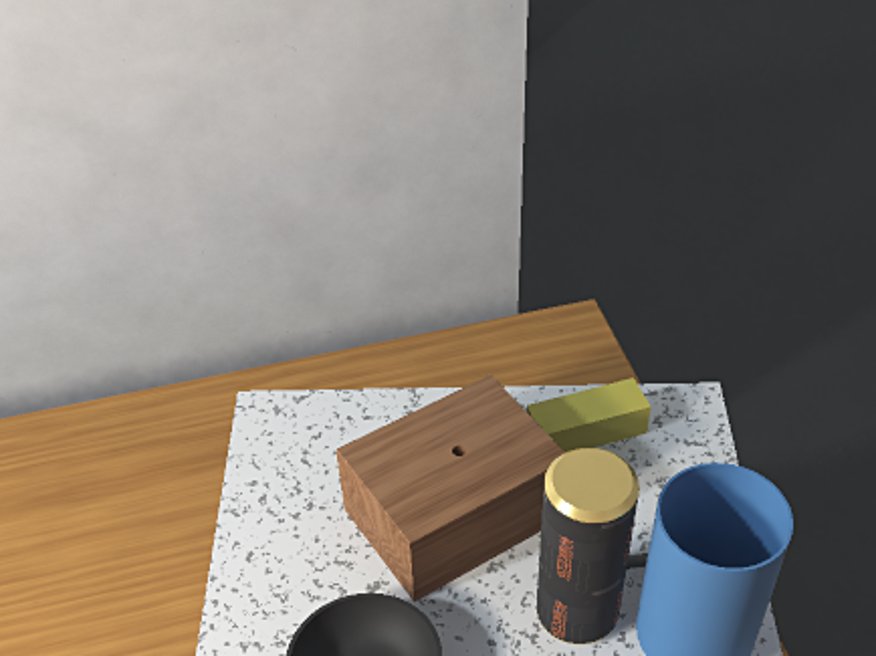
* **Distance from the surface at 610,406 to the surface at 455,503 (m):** 0.161
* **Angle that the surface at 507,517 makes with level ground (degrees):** 90
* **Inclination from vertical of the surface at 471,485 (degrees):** 90
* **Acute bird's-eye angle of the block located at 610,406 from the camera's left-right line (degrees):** 18
